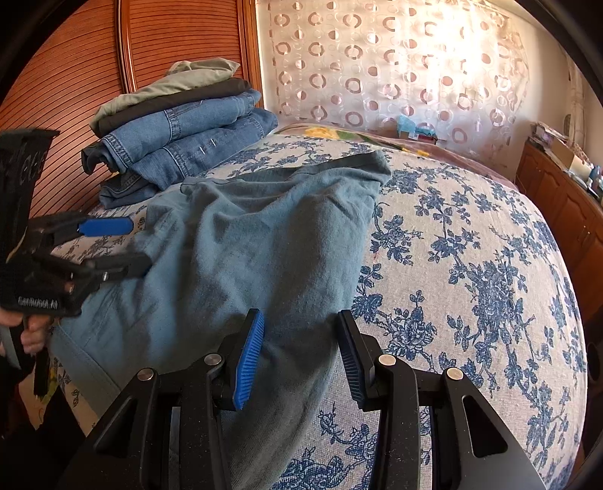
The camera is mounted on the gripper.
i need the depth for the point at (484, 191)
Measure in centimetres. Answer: 23.6 cm
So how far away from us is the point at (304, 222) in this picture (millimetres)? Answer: 163 mm
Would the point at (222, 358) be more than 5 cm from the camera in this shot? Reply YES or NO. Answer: YES
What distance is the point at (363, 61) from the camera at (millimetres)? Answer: 1325 mm
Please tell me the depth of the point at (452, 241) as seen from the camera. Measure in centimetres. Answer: 17.2 cm
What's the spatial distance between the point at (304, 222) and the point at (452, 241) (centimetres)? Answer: 13.1 cm
